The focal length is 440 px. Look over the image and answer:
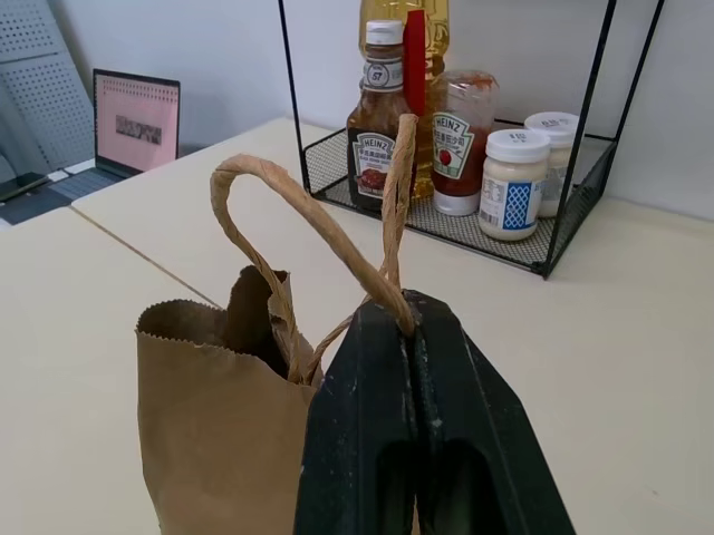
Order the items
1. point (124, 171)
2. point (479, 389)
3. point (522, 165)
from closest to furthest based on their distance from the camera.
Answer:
1. point (479, 389)
2. point (522, 165)
3. point (124, 171)

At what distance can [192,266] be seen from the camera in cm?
45.9

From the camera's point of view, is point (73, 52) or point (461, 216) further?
point (73, 52)

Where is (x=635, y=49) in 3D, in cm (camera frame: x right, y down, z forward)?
(28.5, -21.7, 43.7)

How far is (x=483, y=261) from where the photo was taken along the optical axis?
0.43m

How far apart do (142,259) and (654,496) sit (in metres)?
0.48

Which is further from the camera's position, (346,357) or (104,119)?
(104,119)

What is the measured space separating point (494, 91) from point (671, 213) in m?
0.25

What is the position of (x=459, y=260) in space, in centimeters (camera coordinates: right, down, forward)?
(10.7, -0.5, 43.7)

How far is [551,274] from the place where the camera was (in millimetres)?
411

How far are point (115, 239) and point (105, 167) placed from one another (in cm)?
66.5

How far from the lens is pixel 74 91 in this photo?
4.149 feet

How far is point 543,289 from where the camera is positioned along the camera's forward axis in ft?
1.29

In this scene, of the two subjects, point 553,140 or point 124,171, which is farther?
point 124,171

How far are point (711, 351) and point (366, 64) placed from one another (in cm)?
38.2

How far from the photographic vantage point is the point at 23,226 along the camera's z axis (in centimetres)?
56.1

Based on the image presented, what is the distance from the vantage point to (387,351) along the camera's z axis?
0.228 ft

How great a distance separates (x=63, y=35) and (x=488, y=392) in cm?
157.5

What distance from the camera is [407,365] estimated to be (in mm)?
69

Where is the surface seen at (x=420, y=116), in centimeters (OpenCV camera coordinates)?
(7.3, -15.9, 46.7)

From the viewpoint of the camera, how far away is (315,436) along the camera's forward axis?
0.06 meters

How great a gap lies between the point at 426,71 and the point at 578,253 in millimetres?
241

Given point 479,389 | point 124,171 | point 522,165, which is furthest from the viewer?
point 124,171
